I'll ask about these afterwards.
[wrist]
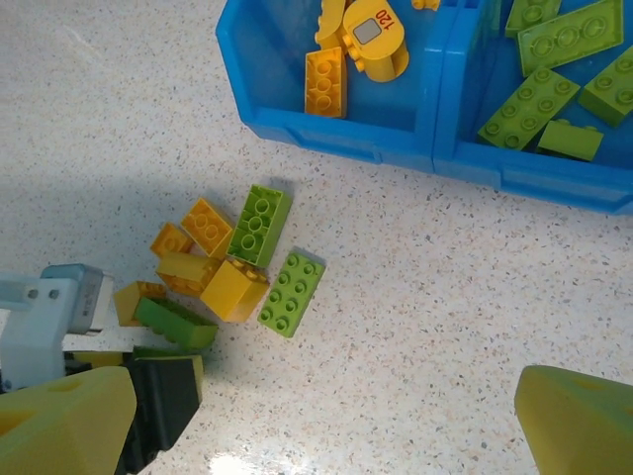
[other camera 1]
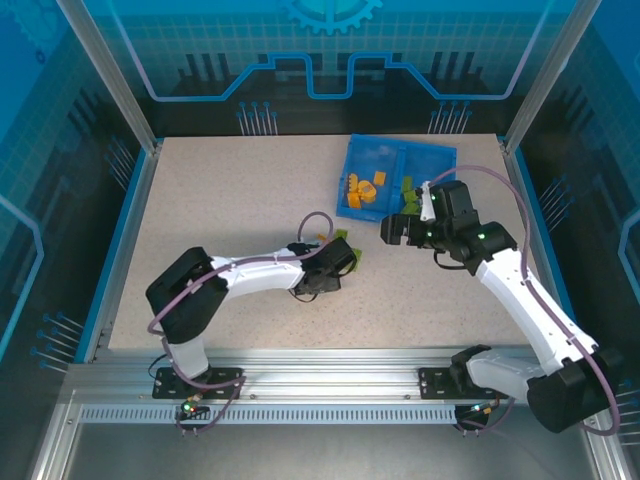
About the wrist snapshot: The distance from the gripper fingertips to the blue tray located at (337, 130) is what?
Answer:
21.4 centimetres.
